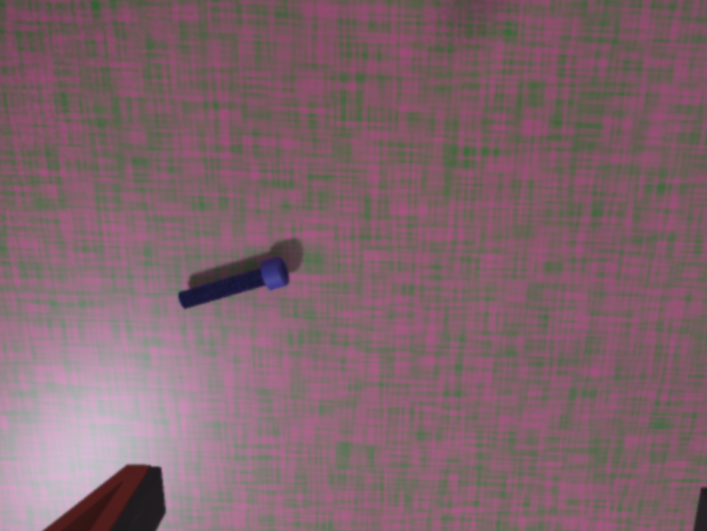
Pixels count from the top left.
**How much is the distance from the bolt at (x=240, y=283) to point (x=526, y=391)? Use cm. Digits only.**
8.3

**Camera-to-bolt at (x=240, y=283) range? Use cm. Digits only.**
21.1

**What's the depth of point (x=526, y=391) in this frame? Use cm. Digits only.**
22.1

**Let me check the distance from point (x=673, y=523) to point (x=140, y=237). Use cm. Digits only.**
17.2

